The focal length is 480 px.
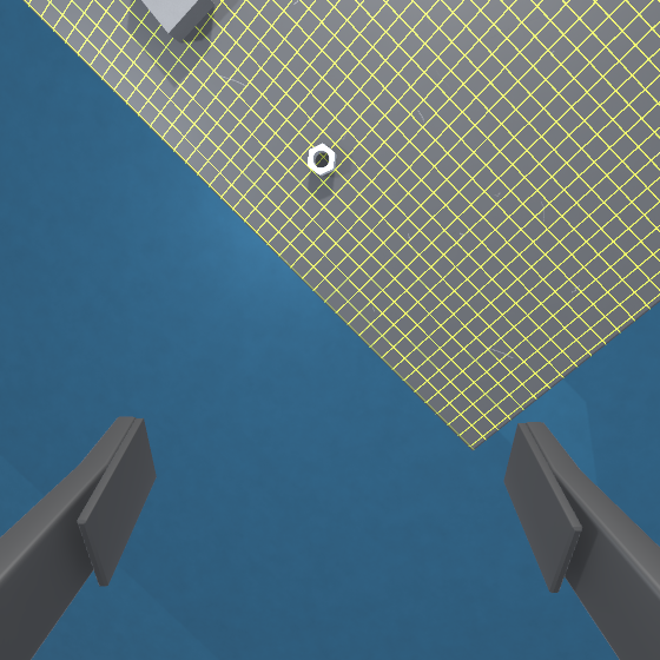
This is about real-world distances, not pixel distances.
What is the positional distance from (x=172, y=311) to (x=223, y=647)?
1173mm

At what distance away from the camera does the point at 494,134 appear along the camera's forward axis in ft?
1.123

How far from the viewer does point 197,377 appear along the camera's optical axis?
1.446 metres

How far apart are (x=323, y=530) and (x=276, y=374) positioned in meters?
0.522

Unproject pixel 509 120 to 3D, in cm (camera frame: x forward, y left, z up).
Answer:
(33.9, -12.7, 14.8)

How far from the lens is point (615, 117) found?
0.329 metres

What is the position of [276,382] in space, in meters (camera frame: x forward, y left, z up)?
(1.411, 0.158, -0.154)

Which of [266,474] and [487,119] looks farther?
[266,474]

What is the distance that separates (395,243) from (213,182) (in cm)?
15.1

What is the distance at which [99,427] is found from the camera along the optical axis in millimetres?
1534

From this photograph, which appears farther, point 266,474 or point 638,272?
point 266,474

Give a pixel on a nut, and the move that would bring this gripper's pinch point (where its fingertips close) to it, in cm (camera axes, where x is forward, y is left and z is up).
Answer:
(315, 153), offset (23.2, 1.1, 16.1)

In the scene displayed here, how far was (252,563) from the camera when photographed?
1.558m

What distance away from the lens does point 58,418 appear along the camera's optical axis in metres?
1.550

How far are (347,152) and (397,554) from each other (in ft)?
4.586

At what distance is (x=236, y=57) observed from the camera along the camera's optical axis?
357mm

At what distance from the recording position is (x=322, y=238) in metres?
0.376
